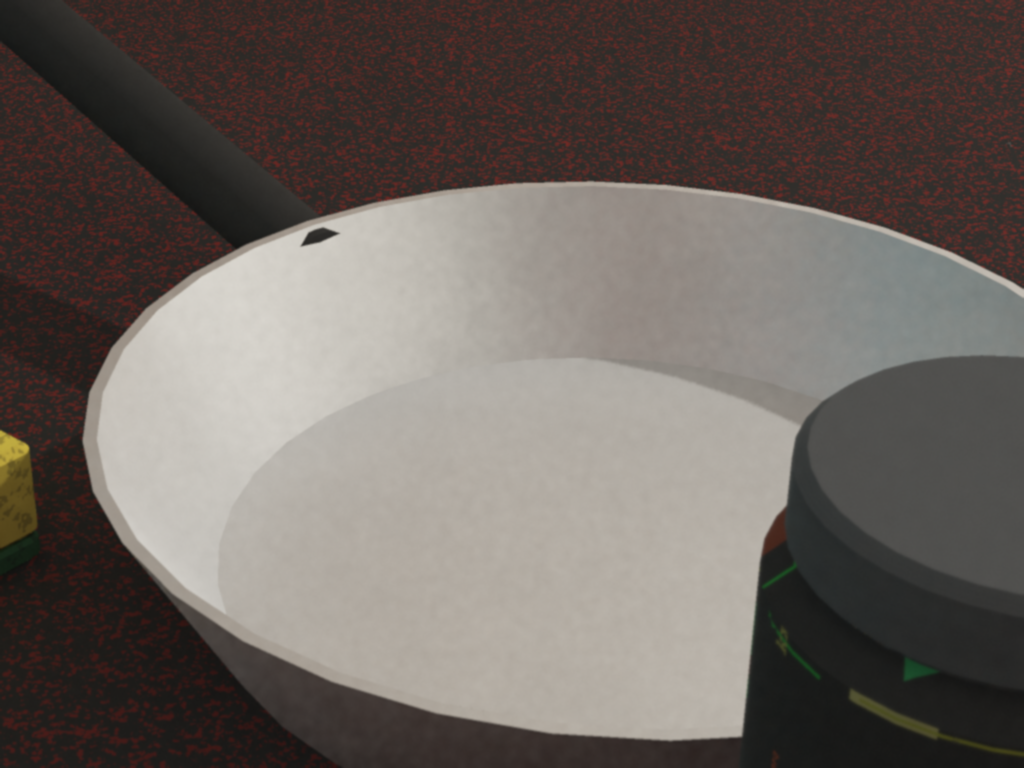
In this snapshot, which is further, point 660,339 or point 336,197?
point 336,197

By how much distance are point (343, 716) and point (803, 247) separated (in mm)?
224

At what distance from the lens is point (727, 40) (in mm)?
795

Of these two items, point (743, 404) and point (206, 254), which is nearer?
point (743, 404)

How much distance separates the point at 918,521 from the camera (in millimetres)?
265

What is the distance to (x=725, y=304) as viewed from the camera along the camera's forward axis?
0.554 metres

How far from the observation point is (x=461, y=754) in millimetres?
372

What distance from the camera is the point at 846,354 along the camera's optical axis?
0.538m

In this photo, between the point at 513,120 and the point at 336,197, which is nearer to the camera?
the point at 336,197

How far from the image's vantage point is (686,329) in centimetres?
55.6

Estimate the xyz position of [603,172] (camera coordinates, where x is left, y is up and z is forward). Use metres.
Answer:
(-0.031, 0.071, 0.679)

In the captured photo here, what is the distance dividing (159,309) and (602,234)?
0.435ft

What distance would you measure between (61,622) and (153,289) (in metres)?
0.165

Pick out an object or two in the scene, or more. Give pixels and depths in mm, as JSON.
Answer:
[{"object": "pan", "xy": [482, 435], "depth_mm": 520}]

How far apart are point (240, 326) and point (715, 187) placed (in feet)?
0.709

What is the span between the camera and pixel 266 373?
515 mm

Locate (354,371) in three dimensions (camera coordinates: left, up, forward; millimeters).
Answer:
(42, 3, 535)

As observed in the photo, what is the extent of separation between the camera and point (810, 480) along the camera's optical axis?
0.899ft
